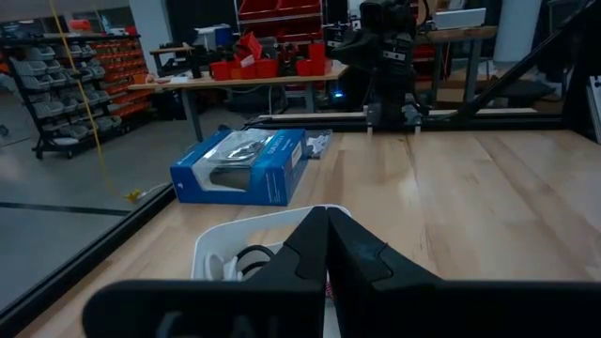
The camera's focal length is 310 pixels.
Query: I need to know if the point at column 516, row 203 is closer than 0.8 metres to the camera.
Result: yes
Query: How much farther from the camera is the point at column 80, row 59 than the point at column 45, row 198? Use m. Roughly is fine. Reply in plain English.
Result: 1.1 metres.
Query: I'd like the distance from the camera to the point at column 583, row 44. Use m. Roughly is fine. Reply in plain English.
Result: Roughly 0.6 metres.
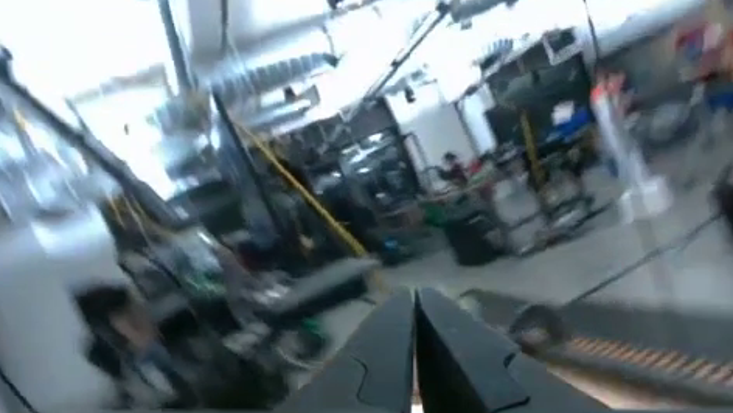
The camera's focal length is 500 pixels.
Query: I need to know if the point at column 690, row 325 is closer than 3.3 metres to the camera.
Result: yes
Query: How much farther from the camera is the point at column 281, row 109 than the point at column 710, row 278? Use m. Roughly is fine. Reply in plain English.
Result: 2.5 metres.
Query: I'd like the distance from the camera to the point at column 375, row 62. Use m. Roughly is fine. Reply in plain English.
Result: Roughly 5.1 metres.
